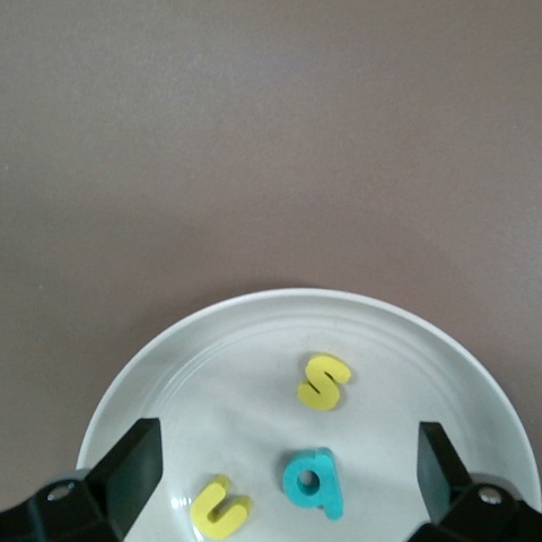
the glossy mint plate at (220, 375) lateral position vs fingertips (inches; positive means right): -1.4
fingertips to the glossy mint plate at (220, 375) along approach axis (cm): 3.7
